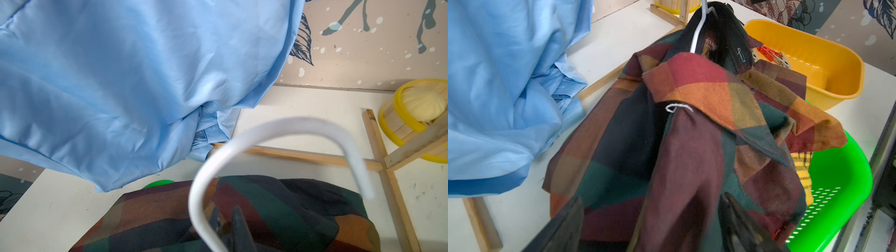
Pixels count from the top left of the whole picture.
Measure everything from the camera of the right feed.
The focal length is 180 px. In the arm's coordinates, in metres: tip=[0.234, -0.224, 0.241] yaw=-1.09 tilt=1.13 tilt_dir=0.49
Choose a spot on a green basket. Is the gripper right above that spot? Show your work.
Green basket: pixel (844, 173)
Where the gripper would land: (650, 234)
Offset right in the picture ≈ 0.262 m
Offset up in the picture ≈ 0.057 m
Picture right, in the arm's axes = (cos(yaw), sin(yaw)) = (cos(-1.09), sin(-1.09)) = (0.462, -0.887)
Picture up, in the arm's axes = (-sin(yaw), cos(yaw)) = (0.887, 0.462)
Move = offset right × picture right + offset up × picture up = 0.262 × (0.462, -0.887) + 0.057 × (0.887, 0.462) = (0.172, -0.206) m
Target = tip + move = (0.234, -0.224) + (0.172, -0.206) = (0.406, -0.430) m
Length of the move = √(0.172² + (-0.206)²) = 0.268 m
Lined up (within 0.02 m)? 0.268 ≥ 0.02, so no
